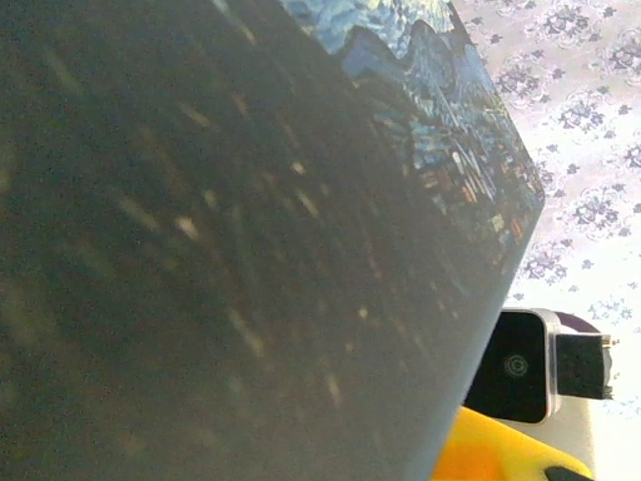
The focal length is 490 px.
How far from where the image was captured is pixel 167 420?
0.134 feet

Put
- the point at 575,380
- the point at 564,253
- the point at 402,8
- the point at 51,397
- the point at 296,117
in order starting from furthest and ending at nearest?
the point at 564,253, the point at 575,380, the point at 402,8, the point at 296,117, the point at 51,397

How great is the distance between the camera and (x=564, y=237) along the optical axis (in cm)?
57.3

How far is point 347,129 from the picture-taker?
6.7 centimetres

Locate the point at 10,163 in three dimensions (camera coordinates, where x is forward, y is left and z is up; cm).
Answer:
(3.9, 2.3, 0.6)

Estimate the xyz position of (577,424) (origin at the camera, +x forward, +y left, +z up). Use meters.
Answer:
(0.176, -0.096, -0.068)

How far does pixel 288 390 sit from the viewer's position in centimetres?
4.8

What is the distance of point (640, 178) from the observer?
0.541 m

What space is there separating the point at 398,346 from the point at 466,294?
0.070ft

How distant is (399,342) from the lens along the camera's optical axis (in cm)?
6.1

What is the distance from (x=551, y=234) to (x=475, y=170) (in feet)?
1.787

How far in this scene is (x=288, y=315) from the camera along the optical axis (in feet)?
0.168

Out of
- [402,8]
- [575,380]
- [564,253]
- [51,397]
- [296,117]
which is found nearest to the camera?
[51,397]

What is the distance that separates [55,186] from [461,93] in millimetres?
85

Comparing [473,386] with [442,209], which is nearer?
[442,209]

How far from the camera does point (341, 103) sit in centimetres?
6.8

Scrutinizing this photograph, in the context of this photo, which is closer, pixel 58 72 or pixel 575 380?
pixel 58 72

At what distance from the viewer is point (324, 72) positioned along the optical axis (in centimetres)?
6.8

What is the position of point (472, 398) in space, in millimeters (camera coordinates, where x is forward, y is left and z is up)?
(188, -59, -62)

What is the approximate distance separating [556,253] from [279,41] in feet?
1.945

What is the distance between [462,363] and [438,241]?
1.9cm

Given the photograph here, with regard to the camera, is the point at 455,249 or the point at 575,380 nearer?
the point at 455,249

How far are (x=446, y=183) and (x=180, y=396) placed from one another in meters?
0.057
